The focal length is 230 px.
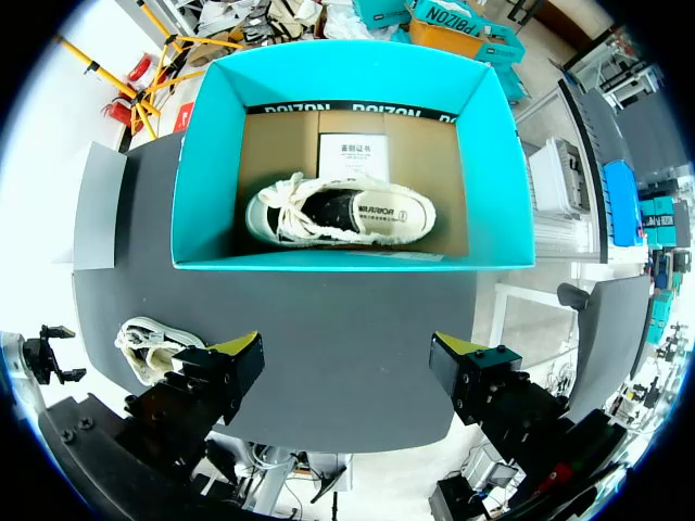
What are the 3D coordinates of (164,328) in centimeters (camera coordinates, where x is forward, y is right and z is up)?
(34.2, -37.8, -14.4)

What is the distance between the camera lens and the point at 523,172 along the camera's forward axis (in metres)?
0.200

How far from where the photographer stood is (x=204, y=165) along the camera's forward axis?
0.238 meters

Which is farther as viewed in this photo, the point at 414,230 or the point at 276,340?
the point at 276,340

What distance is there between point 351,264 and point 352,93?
27.8 cm

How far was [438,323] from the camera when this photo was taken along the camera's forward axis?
353mm

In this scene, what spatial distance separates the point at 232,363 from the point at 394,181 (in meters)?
0.335

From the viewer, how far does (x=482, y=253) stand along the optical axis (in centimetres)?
30.3

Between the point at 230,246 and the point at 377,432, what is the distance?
43.8 cm

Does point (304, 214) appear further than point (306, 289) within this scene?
No

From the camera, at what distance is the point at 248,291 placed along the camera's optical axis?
0.348m

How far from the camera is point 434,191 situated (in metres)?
0.343

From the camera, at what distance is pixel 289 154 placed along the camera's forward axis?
343mm

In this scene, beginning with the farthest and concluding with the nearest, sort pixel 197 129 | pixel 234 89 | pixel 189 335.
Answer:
1. pixel 189 335
2. pixel 234 89
3. pixel 197 129

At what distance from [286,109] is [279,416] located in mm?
567

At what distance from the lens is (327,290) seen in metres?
0.349

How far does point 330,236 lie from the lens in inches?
10.37

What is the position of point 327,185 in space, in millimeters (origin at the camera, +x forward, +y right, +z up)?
(269, -26, 89)

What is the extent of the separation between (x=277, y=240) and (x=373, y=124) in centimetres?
24.9

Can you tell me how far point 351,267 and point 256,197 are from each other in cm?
18.2

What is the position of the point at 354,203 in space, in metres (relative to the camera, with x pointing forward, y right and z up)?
(0.257, 0.006, 0.062)

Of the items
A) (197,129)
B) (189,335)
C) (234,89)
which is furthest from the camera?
(189,335)

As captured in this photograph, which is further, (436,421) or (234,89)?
(436,421)
